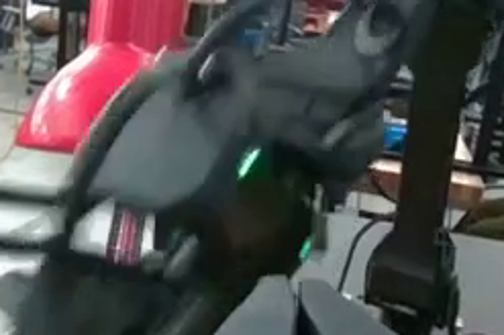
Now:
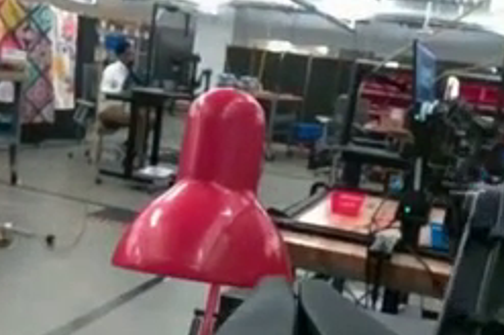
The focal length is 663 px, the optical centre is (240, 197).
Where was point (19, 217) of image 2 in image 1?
out of view
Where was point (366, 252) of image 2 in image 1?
hidden
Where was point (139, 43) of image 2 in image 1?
out of view
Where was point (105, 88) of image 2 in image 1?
out of view
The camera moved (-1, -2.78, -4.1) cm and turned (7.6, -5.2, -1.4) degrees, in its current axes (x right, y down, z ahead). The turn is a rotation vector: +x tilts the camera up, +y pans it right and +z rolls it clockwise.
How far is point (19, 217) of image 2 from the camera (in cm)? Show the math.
Same point in image 1: out of view, so can't triangulate
Depth by eye ~ 503.9 cm
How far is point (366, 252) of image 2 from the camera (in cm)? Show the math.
Same point in image 1: hidden, so can't triangulate
Depth by eye ~ 179.9 cm
